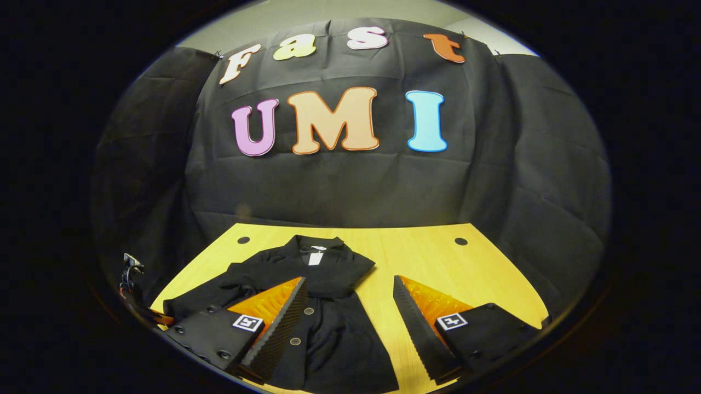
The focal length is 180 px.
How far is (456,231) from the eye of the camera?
0.63 metres

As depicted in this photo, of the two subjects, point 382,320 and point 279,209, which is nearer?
point 382,320

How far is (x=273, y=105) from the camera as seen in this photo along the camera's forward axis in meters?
0.61

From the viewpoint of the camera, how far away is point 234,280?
37.5cm

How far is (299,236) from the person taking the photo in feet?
1.98

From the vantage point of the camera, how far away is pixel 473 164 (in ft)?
1.98

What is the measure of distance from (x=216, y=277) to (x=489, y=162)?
3.673 ft

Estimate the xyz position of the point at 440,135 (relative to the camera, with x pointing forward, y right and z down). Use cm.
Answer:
(58.7, 37.7, -35.6)

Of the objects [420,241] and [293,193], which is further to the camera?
[293,193]

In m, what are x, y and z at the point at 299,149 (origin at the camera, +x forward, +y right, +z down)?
(0.687, -0.189, -0.303)

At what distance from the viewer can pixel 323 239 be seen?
0.58 metres

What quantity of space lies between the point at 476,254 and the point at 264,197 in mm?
912

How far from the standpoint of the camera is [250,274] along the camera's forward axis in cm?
40.3

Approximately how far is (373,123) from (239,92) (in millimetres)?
710

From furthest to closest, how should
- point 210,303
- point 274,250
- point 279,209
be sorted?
point 279,209, point 274,250, point 210,303

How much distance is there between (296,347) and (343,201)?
63.0 centimetres

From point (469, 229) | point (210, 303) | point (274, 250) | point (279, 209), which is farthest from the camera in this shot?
point (279, 209)

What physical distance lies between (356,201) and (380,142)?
28.7 centimetres

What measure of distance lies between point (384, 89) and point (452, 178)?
1.635ft

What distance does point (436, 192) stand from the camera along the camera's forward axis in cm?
67.6

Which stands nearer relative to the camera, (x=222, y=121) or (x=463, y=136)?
(x=463, y=136)

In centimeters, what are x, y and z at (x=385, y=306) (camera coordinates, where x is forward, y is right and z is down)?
(33.2, 8.5, 22.3)

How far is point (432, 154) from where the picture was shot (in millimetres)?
622
